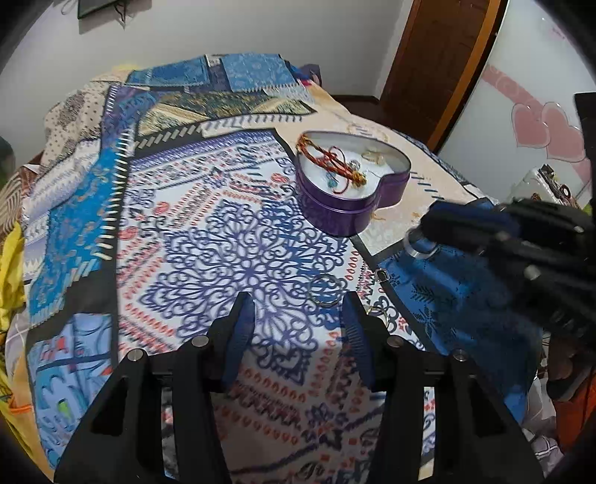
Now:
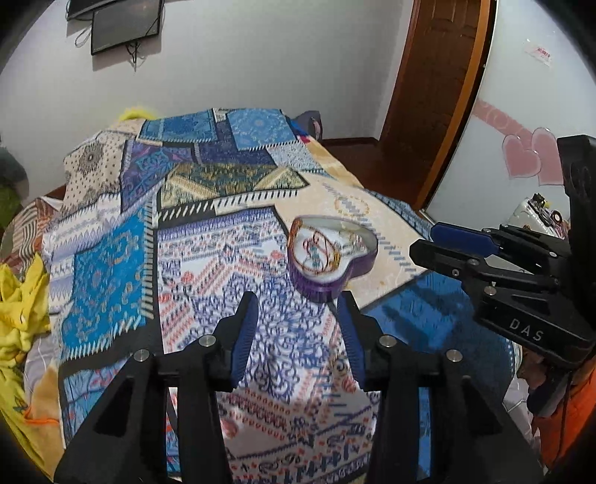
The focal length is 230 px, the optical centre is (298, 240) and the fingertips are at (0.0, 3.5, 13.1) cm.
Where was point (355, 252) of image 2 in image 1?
[385, 172]
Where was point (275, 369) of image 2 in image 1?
[280, 330]
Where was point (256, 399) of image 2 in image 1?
[252, 381]
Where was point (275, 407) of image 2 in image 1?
[283, 391]
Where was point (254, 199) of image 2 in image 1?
[251, 122]
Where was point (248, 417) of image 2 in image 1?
[241, 413]
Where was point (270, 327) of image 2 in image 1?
[272, 267]
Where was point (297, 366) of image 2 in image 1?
[314, 325]
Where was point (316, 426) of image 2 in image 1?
[344, 417]
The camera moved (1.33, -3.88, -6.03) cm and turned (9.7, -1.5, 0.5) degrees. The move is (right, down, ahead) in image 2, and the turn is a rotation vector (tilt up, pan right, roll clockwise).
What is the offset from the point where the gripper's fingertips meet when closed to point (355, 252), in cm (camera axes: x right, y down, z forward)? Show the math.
Same point in image 1: (385, 172)
Lens distortion: too large to triangulate
Estimated depth ≈ 23.4 cm
Right of the camera ≈ 6.0 cm
Down from the camera ≈ 1.3 cm
From the fingertips = (right, down, depth) − fingertips = (6.0, 1.3, 23.4) − (0.0, 3.5, 13.1) = (6.0, -2.2, 10.3) cm
Between the fingers? no
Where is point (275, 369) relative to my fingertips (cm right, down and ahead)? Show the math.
Same point in image 1: (280, 330)
Lens distortion: too large to triangulate
Estimated depth ≈ 17.2 cm
Right of the camera ≈ -2.0 cm
Down from the camera ≈ 11.0 cm
From the fingertips = (right, down, depth) − fingertips = (-2.0, 11.0, 17.2) − (0.0, 3.5, 13.1) = (-2.0, 7.5, 4.1) cm
Between the fingers? no
